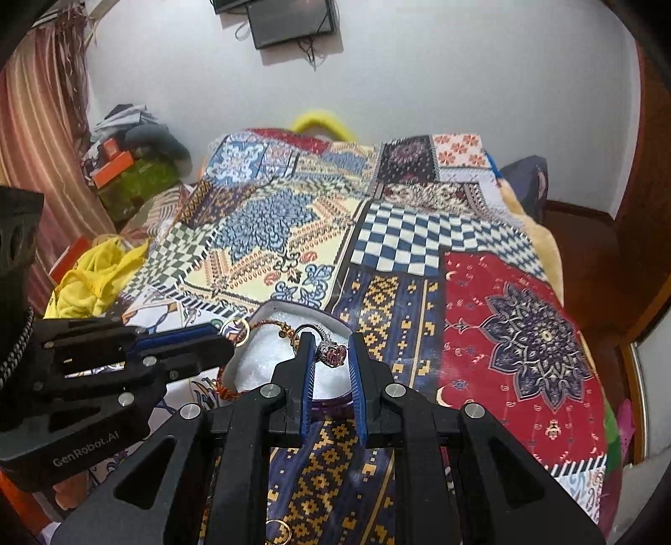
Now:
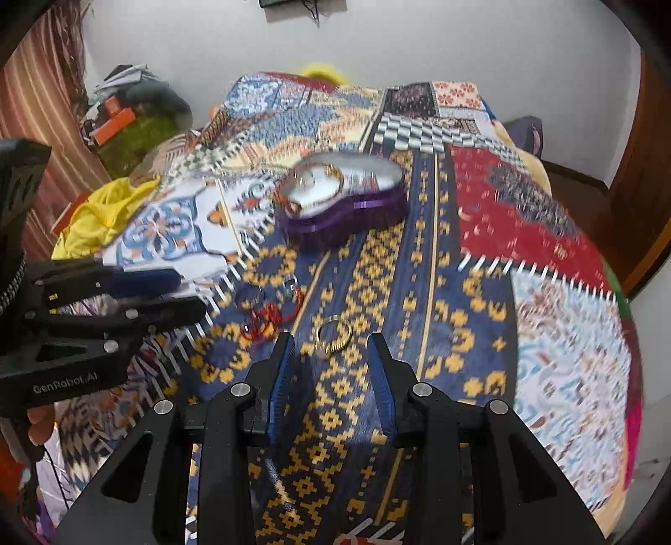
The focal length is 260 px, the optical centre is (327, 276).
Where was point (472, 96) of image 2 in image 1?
[476, 151]
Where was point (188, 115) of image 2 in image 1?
[188, 162]
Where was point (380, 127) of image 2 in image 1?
[363, 231]
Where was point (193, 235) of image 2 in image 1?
hidden
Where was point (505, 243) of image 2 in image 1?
hidden
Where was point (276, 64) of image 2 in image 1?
[273, 110]
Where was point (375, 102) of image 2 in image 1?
[370, 163]
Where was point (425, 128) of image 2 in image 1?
[419, 225]
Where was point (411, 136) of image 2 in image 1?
[400, 246]
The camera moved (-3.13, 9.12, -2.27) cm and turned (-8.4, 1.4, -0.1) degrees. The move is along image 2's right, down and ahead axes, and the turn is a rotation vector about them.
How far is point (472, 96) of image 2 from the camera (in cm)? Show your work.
Match in image 1: (476, 151)
Lens distortion: too large to triangulate
Depth by eye ≈ 41.7 cm
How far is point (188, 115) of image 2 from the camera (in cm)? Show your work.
Match in image 1: (188, 162)
Lens distortion: too large to triangulate
Depth by eye ≈ 117.6 cm
